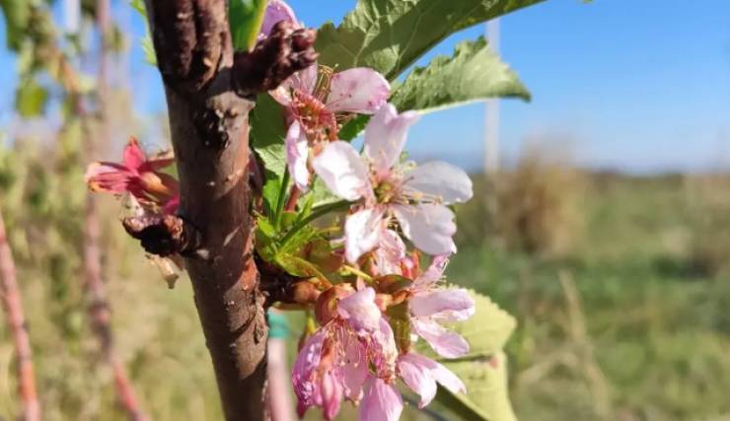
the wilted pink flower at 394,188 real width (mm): 35
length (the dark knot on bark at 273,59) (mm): 19
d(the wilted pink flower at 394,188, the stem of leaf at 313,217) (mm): 21
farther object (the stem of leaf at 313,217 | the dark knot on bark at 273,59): stem of leaf
